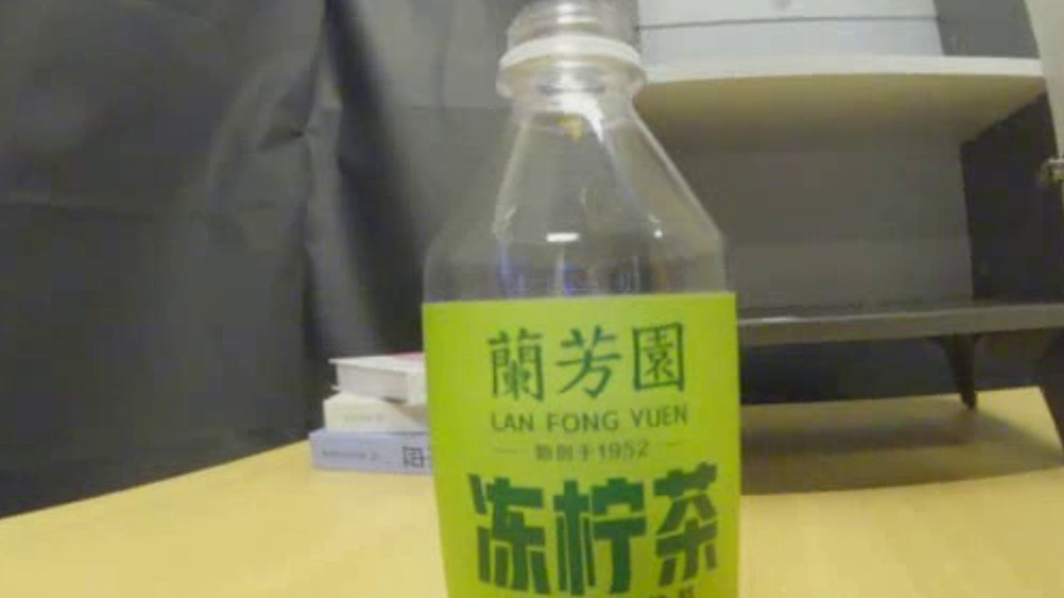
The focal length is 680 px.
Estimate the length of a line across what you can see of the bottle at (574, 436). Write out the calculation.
Real span ~ 5.7 cm
Edges: (430, 451), (740, 420)
Span in the image = sqrt((740 - 430)**2 + (451 - 420)**2) = 312 px
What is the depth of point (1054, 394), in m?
0.417
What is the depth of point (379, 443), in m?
0.563
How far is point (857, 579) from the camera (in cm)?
29.5
